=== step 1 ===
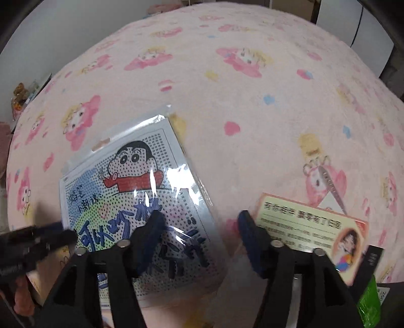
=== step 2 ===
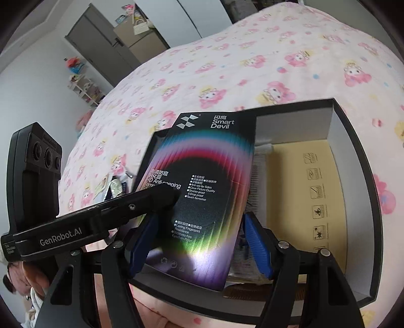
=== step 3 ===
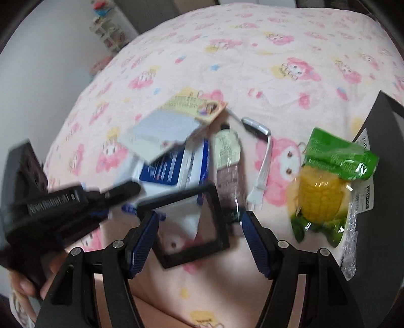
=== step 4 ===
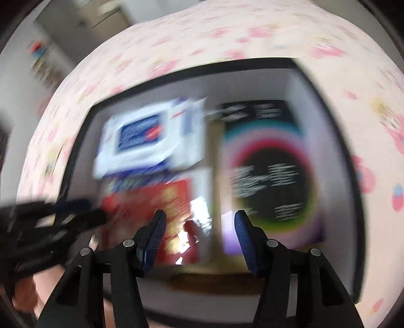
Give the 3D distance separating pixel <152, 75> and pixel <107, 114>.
20.5 cm
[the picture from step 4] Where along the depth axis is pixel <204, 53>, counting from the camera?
33.7 cm
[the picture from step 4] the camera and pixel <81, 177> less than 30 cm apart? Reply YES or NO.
YES
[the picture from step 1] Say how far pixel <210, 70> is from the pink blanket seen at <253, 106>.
8.8 cm
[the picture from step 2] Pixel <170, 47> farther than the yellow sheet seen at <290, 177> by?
116.5 cm
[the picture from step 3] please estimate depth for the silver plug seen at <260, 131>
17.5 cm
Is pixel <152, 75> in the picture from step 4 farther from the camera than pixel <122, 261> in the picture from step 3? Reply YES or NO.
YES
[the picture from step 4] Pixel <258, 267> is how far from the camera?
6.0 cm
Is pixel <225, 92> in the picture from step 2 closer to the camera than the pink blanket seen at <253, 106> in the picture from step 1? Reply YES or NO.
NO
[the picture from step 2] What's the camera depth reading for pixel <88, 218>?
6.1 cm
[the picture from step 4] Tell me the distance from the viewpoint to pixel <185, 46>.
38.3 cm
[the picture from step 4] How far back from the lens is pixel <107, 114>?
25.2 cm
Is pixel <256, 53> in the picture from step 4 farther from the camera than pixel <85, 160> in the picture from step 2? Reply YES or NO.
NO
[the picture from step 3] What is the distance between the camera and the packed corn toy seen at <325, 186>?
9.9 cm
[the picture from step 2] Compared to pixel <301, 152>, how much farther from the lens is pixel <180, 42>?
109.9 cm
